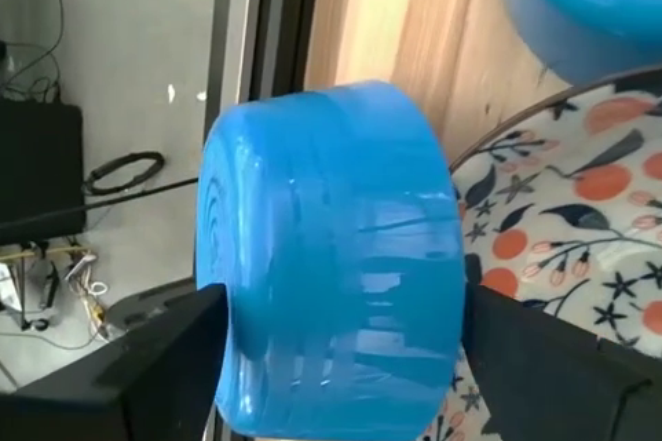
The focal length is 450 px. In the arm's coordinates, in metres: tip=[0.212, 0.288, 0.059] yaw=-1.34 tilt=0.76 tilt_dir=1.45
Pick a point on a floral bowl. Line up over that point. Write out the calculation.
Floral bowl: at (606, 252)
Where the gripper would land: (347, 306)
Error right in the image ≈ 0.045 m
Error up in the image ≈ 0.011 m
Image right, in the arm's axes = (cos(yaw), sin(yaw)) = (cos(-1.34), sin(-1.34)) = (0.229, -0.973)
Image up, in the arm's axes = (-sin(yaw), cos(yaw)) = (0.973, 0.229)
Move = error right × image right + error up × image up = 0.045 × (0.229, -0.973) + 0.011 × (0.973, 0.229) = (0.021, -0.041) m
New position = tip + move = (0.212, 0.288) + (0.021, -0.041) = (0.233, 0.247) m
Distance to move = √(0.021² + (-0.041)²) = 0.046 m
Lined up before moving (within 0.02 m)? 0.046 ≥ 0.02, so no
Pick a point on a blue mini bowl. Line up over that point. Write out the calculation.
Blue mini bowl: at (329, 259)
Where the gripper would land: (347, 306)
Error right in the image ≈ 0.007 m, ignoring height (the point only appears left of the landing spot because of the viewpoint)
Error up in the image ≈ 0.015 m
Image right, in the arm's axes = (cos(yaw), sin(yaw)) = (cos(-1.34), sin(-1.34)) = (0.229, -0.973)
Image up, in the arm's axes = (-sin(yaw), cos(yaw)) = (0.973, 0.229)
Move = error right × image right + error up × image up = 0.007 × (0.229, -0.973) + 0.015 × (0.973, 0.229) = (0.016, -0.003) m
New position = tip + move = (0.212, 0.288) + (0.016, -0.003) = (0.228, 0.285) m
Distance to move = √(0.016² + (-0.003)²) = 0.016 m
Lined up before moving (within 0.02 m)? 0.016 < 0.02, so yes
